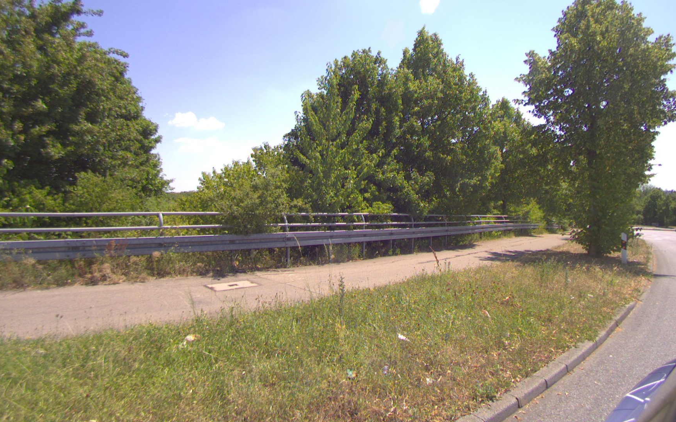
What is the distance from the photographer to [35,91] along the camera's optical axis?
850 cm

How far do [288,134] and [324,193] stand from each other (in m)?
4.97

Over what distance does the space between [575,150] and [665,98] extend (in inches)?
105

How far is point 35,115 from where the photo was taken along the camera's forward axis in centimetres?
830

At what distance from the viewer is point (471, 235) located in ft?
55.5

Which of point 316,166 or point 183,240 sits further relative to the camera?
point 316,166

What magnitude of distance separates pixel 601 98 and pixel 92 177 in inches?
539

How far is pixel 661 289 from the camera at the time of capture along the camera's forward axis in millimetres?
7615

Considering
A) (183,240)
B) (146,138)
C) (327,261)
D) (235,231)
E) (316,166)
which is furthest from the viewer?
(146,138)

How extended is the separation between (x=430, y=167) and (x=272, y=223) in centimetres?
909

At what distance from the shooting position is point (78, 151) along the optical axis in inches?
326

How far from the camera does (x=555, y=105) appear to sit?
12090mm

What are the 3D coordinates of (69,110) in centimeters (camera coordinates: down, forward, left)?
(-222, 864, 615)

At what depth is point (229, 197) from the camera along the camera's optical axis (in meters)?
8.59

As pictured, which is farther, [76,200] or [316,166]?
[316,166]

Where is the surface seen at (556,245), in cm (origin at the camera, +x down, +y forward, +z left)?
(133, 1547, -862)

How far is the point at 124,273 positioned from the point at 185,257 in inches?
42.0

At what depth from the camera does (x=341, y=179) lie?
1154cm

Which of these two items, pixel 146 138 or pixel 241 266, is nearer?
pixel 241 266

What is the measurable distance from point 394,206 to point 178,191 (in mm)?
6775

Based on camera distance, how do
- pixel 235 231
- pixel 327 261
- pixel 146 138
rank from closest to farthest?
pixel 235 231, pixel 327 261, pixel 146 138

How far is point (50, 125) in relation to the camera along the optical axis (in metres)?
7.93

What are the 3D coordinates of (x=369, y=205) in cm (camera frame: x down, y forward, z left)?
(-17, 1145, -92)
